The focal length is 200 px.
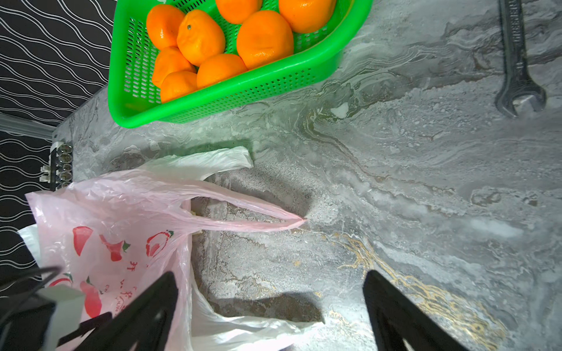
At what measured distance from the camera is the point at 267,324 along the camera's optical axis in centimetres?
25.3

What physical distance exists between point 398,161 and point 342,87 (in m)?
0.112

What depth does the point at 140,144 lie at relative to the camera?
419 millimetres

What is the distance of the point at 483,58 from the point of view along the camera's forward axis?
202 mm

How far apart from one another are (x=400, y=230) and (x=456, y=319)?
83 millimetres

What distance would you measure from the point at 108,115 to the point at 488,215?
706 mm

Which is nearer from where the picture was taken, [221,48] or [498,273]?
[498,273]

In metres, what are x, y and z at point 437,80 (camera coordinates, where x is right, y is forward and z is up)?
(0.181, 0.215, 0.094)

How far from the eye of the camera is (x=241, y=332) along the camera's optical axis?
259mm

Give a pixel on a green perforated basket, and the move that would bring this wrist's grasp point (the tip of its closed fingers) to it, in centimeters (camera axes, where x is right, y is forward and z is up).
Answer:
(243, 88), offset (-3.2, 11.5, 13.4)

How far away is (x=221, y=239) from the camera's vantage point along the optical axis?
0.303m

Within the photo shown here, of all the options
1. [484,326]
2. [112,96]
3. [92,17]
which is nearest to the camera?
[484,326]

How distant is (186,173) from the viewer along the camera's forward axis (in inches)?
13.29

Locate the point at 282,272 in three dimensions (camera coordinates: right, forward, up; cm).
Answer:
(1.3, 25.7, -12.3)

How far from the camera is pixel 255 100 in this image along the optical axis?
293 millimetres

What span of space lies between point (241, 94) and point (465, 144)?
0.248 m

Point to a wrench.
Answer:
(517, 60)

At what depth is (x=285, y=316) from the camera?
248 mm

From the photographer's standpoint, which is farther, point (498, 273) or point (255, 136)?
point (255, 136)
